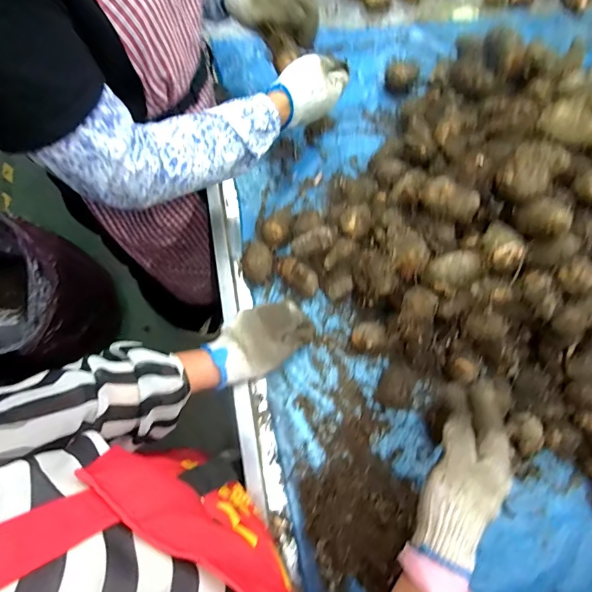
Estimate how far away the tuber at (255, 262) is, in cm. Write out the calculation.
Opposite edges: (257, 240), (257, 285)
Actual size ≈ 6.5 cm
Size in pixels = 285 − 240 = 45 px
Focal length ≈ 390 px
Depth = focal length × actual size ÷ size in pixels = 390 × 6.5 ÷ 45 = 56.3 cm
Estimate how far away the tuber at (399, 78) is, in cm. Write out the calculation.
Opposite edges: (400, 60), (400, 95)
Actual size ≈ 6.3 cm
Size in pixels = 95 − 60 = 35 px
Depth = focal length × actual size ÷ size in pixels = 390 × 6.3 ÷ 35 = 70.2 cm
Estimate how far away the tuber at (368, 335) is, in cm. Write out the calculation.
Opposite edges: (349, 337), (387, 337)
Actual size ≈ 5.2 cm
Size in pixels = 387 − 349 = 38 px
Depth = focal length × actual size ÷ size in pixels = 390 × 5.2 ÷ 38 = 53.4 cm
